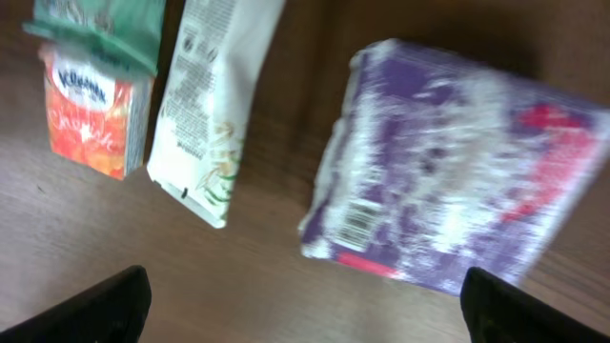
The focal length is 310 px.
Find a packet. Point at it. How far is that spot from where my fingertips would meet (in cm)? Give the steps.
Where the fingertips would meet: at (301, 284), depth ≈ 9.5 cm
Packet: at (227, 27), depth ≈ 14.6 cm
Forward = object depth − fingertip depth = 14.6 − 9.5 = 5.1 cm
Right of the fingertips ≈ -3.5 cm
Down from the fingertips ≈ -10.3 cm
Straight-line distance = √(forward² + right² + down²) = √(5.1² + (-3.5)² + (-10.3)²) = 12.0 cm
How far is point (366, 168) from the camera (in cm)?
15.1
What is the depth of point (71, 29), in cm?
16.6
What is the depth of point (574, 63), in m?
0.183
